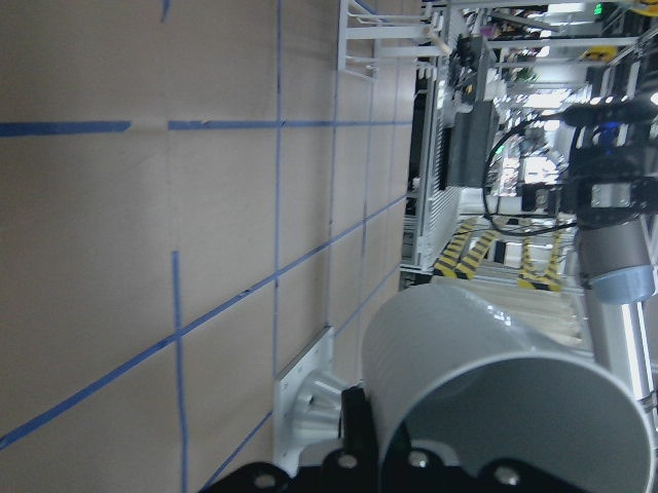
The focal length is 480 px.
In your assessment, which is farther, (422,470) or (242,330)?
(242,330)

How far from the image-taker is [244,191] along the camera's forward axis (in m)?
0.66

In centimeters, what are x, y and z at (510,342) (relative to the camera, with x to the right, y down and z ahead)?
(4.9, 2.6, 13.0)

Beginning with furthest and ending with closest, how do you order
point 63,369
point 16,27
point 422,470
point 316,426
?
point 316,426 → point 63,369 → point 16,27 → point 422,470

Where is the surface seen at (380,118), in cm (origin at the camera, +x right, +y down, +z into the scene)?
(12.9, -34.1, 124.9)

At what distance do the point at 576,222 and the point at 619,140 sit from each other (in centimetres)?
9.3

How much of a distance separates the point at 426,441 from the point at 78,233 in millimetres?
356

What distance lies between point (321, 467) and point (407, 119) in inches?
58.88

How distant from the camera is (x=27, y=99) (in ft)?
1.18

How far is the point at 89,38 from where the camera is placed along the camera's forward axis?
40.3 cm

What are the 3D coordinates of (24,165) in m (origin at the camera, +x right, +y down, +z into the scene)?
(-0.235, -0.063, 0.363)

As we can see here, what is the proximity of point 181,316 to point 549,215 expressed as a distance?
0.42 meters

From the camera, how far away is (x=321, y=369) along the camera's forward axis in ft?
3.38

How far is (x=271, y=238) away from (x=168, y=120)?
290 mm

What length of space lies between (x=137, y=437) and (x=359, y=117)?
31.81 inches

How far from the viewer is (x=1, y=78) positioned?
339 millimetres

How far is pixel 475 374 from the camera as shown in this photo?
0.20 m

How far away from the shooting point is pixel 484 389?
194 millimetres

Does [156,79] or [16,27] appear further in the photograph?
[156,79]

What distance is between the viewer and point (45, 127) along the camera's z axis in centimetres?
37.6

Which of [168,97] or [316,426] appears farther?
[316,426]

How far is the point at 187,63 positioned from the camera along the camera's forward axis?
0.52 m

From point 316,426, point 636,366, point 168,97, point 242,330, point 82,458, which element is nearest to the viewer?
point 82,458
